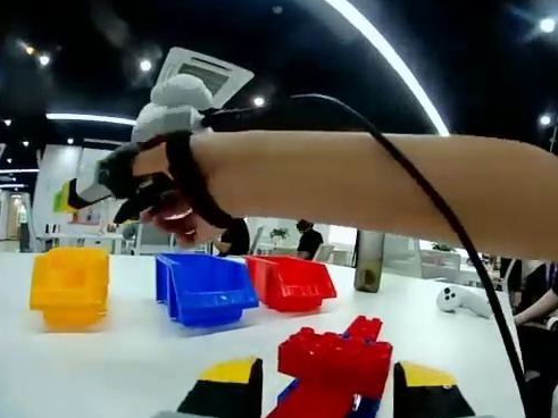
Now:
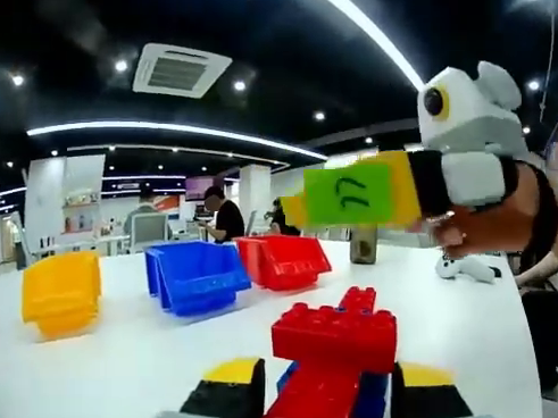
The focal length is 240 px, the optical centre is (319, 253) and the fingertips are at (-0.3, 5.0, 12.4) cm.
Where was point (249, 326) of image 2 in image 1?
[254, 344]
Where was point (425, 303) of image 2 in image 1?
[424, 336]
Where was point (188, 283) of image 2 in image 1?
[197, 295]
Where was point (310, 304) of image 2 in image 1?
[316, 330]
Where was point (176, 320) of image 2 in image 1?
[182, 330]
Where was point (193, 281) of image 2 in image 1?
[203, 294]
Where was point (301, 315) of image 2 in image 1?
[307, 338]
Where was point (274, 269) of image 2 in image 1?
[281, 291]
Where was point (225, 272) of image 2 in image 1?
[235, 289]
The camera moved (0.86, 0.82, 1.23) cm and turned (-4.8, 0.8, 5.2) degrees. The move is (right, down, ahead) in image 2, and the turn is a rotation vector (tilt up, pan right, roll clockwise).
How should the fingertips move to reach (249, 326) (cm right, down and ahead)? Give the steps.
Match in image 1: (254, 344)
Lens distortion: small
Without the rotation = (254, 344) rotated by (4.8, -0.8, -5.2) degrees = (260, 327)
Disparity in x = 260 − 249 = 11 px
Pixels from centre = 260 − 319 = -59 px
Depth = (focal length × move right − pixels from centre × move ahead) ÷ disparity = (240 × 0.86 − (-59) × 1.23) ÷ 11 = (206.4 − (-72.57)) ÷ 11 = 278.97 ÷ 11 = 25.4 cm
Right of the camera ≈ -7.9 cm
Down from the camera ≈ 8.2 cm
Offset = (right, down, depth) − fingertips = (-7.9, 8.2, 25.4) − (-0.3, 5.0, 12.4) = (-7.6, 3.2, 13.0) cm
Between the fingers? no
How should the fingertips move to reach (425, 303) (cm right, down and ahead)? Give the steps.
Match in image 1: (424, 336)
Lens distortion: too large to triangulate
Estimated depth ≈ 31.1 cm
Right of the camera ≈ 15.0 cm
Down from the camera ≈ 7.1 cm
Offset = (right, down, depth) − fingertips = (15.0, 7.1, 31.1) − (-0.3, 5.0, 12.4) = (15.3, 2.1, 18.7) cm
Between the fingers? no
